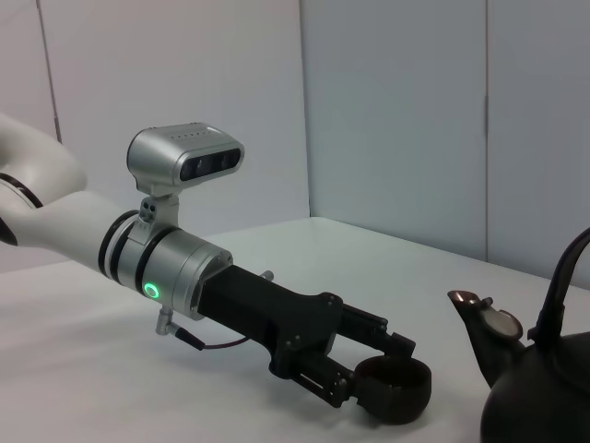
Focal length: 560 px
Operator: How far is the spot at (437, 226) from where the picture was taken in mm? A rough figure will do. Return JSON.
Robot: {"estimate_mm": 770}
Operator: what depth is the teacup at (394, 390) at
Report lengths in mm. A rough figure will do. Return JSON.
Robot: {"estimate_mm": 353}
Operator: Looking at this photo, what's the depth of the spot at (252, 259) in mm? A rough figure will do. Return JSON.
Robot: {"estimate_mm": 764}
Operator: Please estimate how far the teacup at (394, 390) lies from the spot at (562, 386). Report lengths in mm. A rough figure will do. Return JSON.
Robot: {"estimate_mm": 133}
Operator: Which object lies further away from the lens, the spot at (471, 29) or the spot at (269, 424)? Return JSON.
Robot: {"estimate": "spot at (471, 29)"}
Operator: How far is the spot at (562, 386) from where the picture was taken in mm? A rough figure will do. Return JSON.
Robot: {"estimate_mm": 237}
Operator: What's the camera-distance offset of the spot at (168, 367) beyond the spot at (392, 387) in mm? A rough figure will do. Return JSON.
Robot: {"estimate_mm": 107}
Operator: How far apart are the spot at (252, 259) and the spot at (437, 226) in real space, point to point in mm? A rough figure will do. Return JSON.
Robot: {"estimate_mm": 259}
